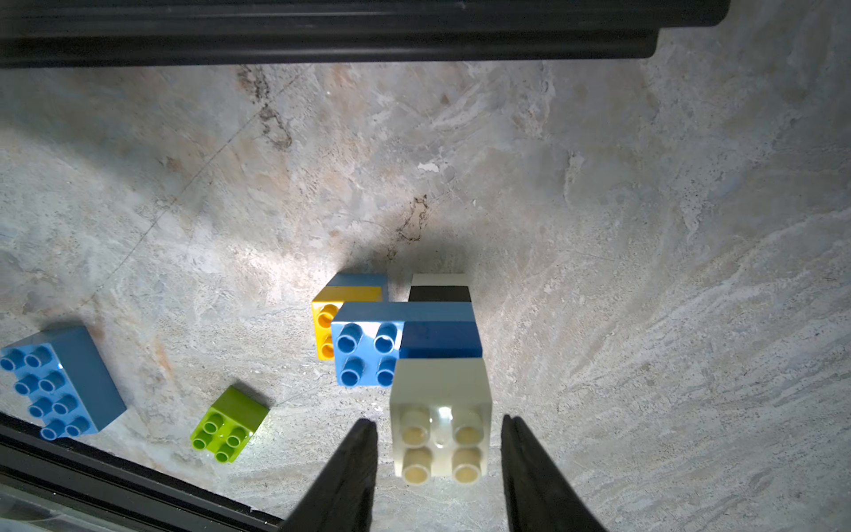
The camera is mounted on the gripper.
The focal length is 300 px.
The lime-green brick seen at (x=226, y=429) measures 32 mm across.
